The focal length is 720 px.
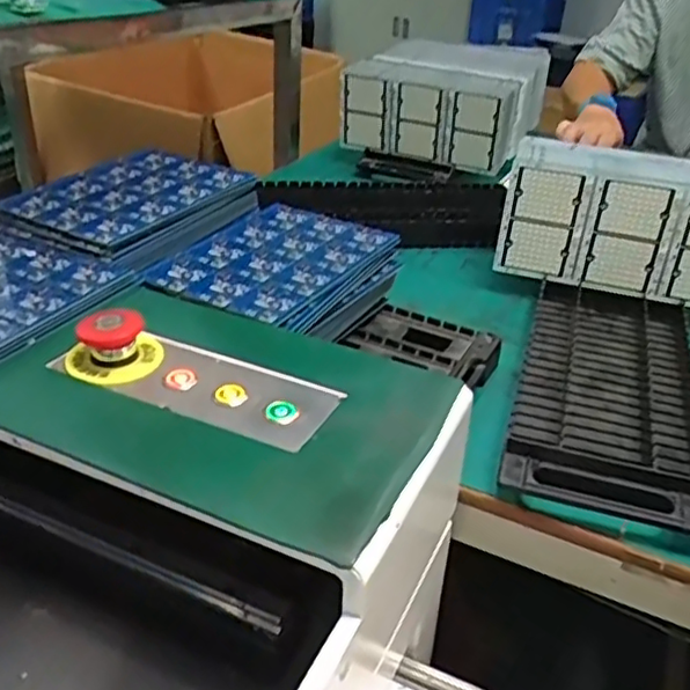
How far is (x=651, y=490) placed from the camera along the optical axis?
48.8 centimetres

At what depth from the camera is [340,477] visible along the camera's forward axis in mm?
368

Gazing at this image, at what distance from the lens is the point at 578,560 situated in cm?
49.4

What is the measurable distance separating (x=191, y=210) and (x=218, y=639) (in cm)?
38.0

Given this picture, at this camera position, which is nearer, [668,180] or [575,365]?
[575,365]

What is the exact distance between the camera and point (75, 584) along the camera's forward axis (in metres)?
0.409

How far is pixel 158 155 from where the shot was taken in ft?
2.436

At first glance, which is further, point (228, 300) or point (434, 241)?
point (434, 241)

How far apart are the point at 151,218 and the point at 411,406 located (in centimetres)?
30.7

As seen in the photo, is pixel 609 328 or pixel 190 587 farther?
pixel 609 328

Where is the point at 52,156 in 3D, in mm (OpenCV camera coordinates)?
(-589, -379, 1460)

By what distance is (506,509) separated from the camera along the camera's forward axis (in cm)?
50.2

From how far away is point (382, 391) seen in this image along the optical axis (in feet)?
1.428

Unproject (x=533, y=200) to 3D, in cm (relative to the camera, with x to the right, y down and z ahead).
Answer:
(19.0, -14.6, 73.3)

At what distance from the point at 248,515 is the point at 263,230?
1.191 feet

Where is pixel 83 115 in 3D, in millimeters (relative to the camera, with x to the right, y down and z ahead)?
(-504, -443, 1397)

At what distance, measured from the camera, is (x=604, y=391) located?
615mm

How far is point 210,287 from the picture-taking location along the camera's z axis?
1.830 ft

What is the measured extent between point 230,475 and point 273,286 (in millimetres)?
226

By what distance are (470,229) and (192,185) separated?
0.359 meters

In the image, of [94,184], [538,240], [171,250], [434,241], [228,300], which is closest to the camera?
[228,300]

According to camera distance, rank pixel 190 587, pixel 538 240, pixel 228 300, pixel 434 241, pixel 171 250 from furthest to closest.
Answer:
pixel 434 241
pixel 538 240
pixel 171 250
pixel 228 300
pixel 190 587

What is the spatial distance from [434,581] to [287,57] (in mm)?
842
